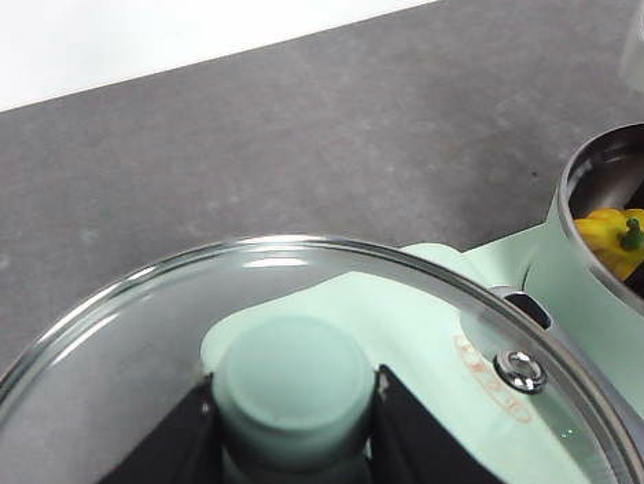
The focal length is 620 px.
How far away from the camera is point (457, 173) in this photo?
54.2cm

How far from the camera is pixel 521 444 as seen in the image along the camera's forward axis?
0.516ft

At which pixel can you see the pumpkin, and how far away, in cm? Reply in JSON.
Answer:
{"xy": [622, 242], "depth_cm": 33.6}

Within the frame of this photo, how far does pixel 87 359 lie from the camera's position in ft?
0.53

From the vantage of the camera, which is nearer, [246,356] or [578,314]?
[246,356]

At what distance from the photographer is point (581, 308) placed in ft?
1.03

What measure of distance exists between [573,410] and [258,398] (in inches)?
3.82

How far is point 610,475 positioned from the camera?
0.15 m

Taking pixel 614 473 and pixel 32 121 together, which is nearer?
pixel 614 473

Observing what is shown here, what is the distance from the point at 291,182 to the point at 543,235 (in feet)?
0.78

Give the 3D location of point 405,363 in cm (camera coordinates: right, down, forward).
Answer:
(2.3, 3.3, 17.2)

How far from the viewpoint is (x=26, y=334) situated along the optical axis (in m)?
0.42

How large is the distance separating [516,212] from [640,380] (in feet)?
0.74

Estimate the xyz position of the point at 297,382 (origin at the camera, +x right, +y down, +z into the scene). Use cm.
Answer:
(-0.4, 2.2, 9.9)

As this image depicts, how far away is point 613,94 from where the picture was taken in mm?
620

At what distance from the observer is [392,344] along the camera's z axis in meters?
0.17

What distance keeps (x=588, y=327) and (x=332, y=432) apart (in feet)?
0.84
